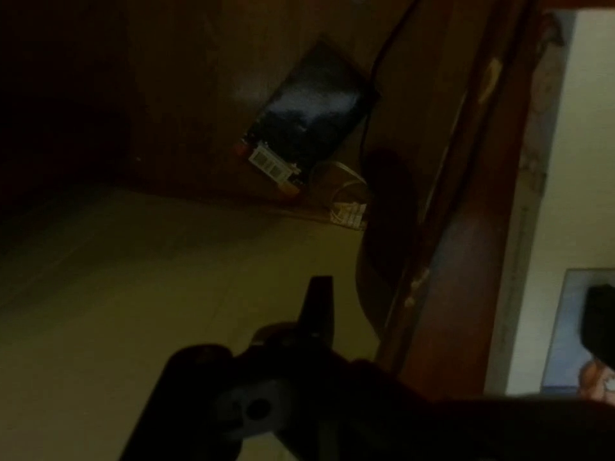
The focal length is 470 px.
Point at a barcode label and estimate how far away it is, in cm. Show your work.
Location: (264, 159)
Edge pixels: (254, 150), (286, 178)
Size in the image = √((286 − 254)² + (178 − 150)²) = 43 px
Physical size ≈ 5.9 cm
Distance = focal length × physical size ÷ size in the image = 470 × 5.9 ÷ 43 = 64.5 cm
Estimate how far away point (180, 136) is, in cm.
66.3
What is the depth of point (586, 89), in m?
0.124
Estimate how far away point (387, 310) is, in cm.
30.5
